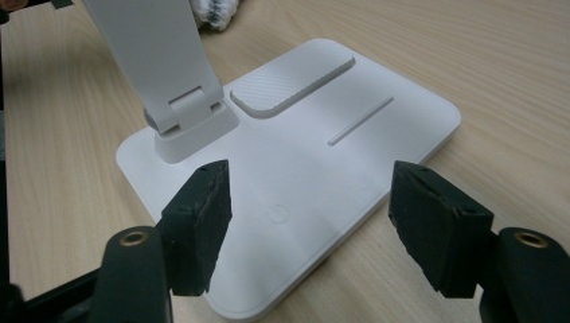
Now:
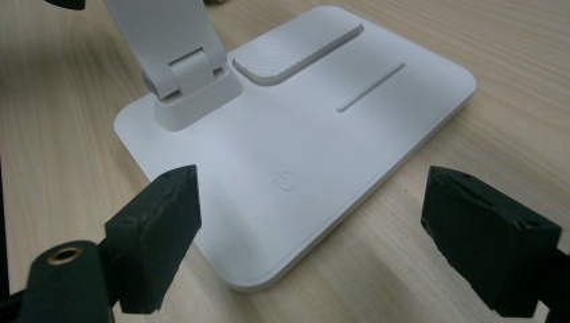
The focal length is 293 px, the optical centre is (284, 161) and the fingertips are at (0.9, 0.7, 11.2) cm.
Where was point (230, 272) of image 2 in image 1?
[225, 305]
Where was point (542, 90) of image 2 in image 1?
[525, 123]
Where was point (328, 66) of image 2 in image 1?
[321, 99]
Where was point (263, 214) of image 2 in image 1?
[256, 246]
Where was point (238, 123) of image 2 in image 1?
[234, 155]
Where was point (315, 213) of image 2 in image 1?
[305, 245]
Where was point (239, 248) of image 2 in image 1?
[234, 280]
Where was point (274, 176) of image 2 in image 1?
[267, 210]
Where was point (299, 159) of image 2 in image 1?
[290, 192]
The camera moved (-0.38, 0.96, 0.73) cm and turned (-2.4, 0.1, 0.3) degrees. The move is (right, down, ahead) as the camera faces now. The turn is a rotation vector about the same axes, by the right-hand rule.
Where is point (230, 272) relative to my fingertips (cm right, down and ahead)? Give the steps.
Same point in image 1: (225, 305)
Lens distortion: small
Without the rotation = (225, 305) rotated by (2.4, -0.1, -0.3) degrees = (226, 290)
Parallax in y = 290 - 272 = 18 px
Pixels from centre = 290 - 161 = 129 px
Depth = (focal length · move down - pixels from centre · move ahead) / parallax = (293 · 0.96 - 129 · 0.73) / 18 = (281.28 - 94.17) / 18 = 187.11 / 18 = 10.4 cm
Right of the camera = (x - centre x) · depth / focal length = (230 - 284) · 10.4 / 293 = -1.9 cm
Down from the camera = (y - centre y) · depth / focal length = (272 - 161) · 10.4 / 293 = 3.9 cm
Offset = (right, down, depth) - fingertips = (-1.9, 3.9, 10.4) - (0.9, 0.7, 11.2) = (-2.8, 3.2, -0.8) cm
Is that point where the fingertips would close? no
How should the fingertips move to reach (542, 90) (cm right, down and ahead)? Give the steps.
Same point in image 1: (525, 123)
Lens distortion: small
Without the rotation = (525, 123) rotated by (2.4, -0.1, -0.3) degrees = (525, 109)
Parallax in y = 109 - 90 = 19 px
Pixels from centre = 109 - 161 = -52 px
Depth = (focal length · move down - pixels from centre · move ahead) / parallax = (293 · 0.96 - (-52) · 0.73) / 19 = (281.28 - (-37.96)) / 19 = 319.24 / 19 = 16.8 cm
Right of the camera = (x - centre x) · depth / focal length = (542 - 284) · 16.8 / 293 = 14.8 cm
Down from the camera = (y - centre y) · depth / focal length = (90 - 161) · 16.8 / 293 = -4.1 cm
Offset = (right, down, depth) - fingertips = (14.8, -4.1, 16.8) - (0.9, 0.7, 11.2) = (13.9, -4.8, 5.6) cm
Is that point where the fingertips would close? no
